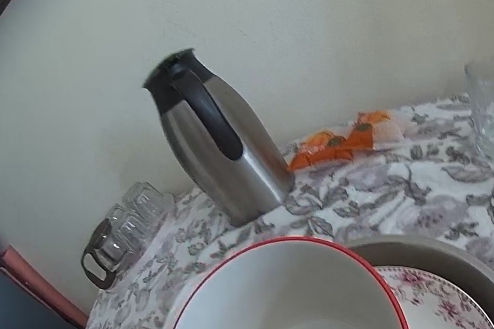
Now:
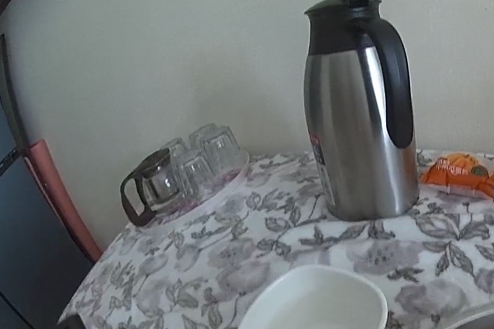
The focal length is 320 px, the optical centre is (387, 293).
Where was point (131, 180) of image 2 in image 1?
[87, 255]
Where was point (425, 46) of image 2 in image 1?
[269, 51]
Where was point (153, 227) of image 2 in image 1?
[117, 285]
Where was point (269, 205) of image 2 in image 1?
[190, 235]
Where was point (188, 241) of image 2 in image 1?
[142, 286]
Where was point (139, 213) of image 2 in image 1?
[103, 278]
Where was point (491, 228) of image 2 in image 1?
[348, 188]
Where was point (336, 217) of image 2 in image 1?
[234, 227]
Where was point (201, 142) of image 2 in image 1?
[130, 203]
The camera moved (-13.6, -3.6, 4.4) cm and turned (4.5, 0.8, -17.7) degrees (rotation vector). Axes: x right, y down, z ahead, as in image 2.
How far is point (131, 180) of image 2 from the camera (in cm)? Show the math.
Same point in image 1: (87, 255)
Lens distortion: too large to triangulate
Depth ≈ 42.4 cm
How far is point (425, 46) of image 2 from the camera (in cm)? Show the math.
Same point in image 1: (269, 51)
Lens distortion: too large to triangulate
Depth ≈ 38.6 cm
